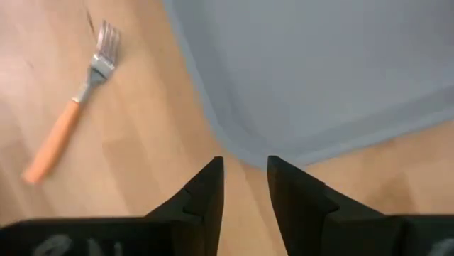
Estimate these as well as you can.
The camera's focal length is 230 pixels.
How far does the camera sit from the fork (mm)? Format: JSON -> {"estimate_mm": 243}
Let me know the depth of the orange-tan handle. (in mm) Format: JSON -> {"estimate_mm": 264}
Tell me the width of the orange-tan handle in the real world. (in mm) Format: JSON -> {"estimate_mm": 21}
